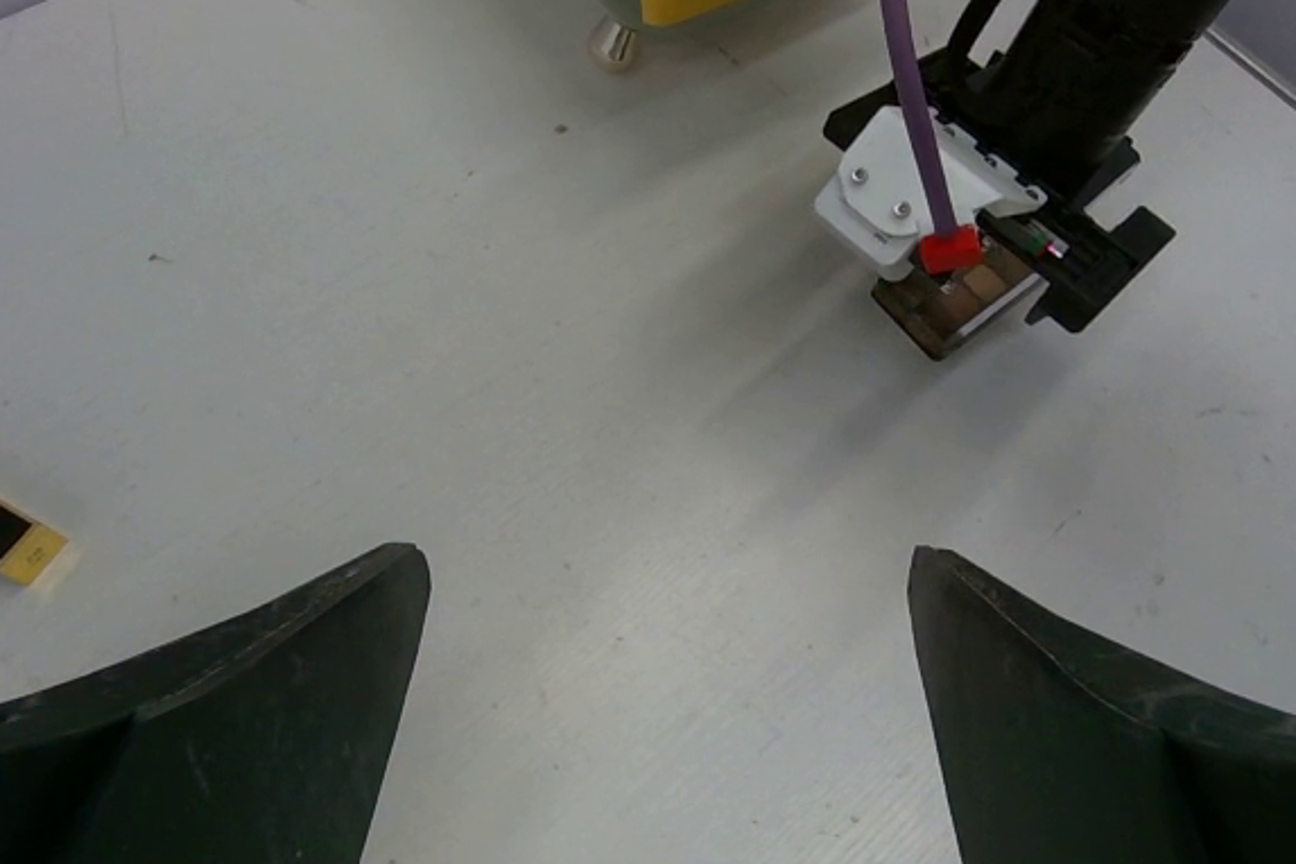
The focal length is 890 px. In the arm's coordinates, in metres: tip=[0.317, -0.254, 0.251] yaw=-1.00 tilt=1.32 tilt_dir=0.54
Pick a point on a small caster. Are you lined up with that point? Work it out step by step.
Small caster: pixel (614, 41)
Spot straight below the gripper: (597, 749)
Error right in the picture ≈ -0.013 m
Error up in the picture ≈ 0.372 m
Picture right, in the arm's axes = (cos(yaw), sin(yaw)) = (cos(-1.00), sin(-1.00)) = (0.540, -0.841)
Picture up, in the arm's axes = (-sin(yaw), cos(yaw)) = (0.841, 0.540)
Move = error right × picture right + error up × picture up = -0.013 × (0.540, -0.841) + 0.372 × (0.841, 0.540) = (0.306, 0.212) m
Target = tip + move = (0.317, -0.254) + (0.306, 0.212) = (0.623, -0.042) m
Length of the move = √(0.306² + 0.212²) = 0.372 m
Lined up (within 0.02 m)? 0.372 ≥ 0.02, so no
